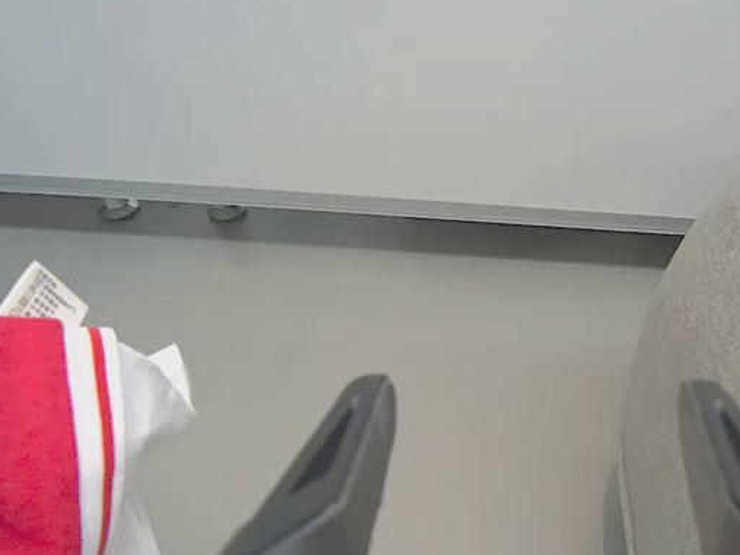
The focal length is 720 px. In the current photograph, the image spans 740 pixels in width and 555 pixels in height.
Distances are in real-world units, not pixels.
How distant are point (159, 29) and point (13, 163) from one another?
0.225 m

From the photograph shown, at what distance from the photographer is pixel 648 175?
24.71 inches

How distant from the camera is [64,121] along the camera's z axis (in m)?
0.703

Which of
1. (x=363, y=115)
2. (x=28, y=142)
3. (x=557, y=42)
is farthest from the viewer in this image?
(x=28, y=142)

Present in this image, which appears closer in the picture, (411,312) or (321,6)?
(321,6)

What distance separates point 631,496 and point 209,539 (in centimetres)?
31.2

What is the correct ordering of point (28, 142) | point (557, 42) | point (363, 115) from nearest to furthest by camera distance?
point (557, 42) → point (363, 115) → point (28, 142)

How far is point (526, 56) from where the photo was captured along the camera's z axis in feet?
1.896

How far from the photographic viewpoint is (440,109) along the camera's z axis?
625 millimetres

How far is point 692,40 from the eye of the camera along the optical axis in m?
0.542

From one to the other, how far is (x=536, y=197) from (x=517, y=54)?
13.9 centimetres

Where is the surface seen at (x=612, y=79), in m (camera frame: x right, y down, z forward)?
(0.198, -0.163, 0.576)

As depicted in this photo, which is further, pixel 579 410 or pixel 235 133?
pixel 235 133

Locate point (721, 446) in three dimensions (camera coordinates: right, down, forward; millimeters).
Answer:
(45, 21, 84)

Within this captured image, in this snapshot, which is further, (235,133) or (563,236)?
(563,236)

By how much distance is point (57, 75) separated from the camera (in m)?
0.671

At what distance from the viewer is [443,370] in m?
0.632

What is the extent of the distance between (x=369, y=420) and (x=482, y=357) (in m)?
0.551

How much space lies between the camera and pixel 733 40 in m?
0.533

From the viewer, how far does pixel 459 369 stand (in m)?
0.633

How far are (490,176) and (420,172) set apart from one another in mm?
64

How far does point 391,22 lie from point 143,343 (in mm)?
355

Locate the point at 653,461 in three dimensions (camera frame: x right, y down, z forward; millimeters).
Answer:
(140, 91, 332)
